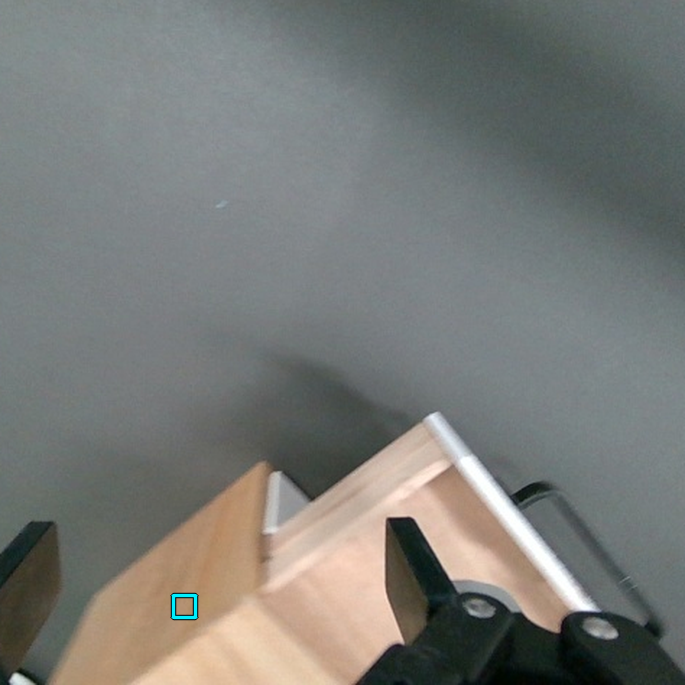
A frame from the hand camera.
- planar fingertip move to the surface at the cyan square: 48 mm left and 160 mm down.
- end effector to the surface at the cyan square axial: 248 mm.
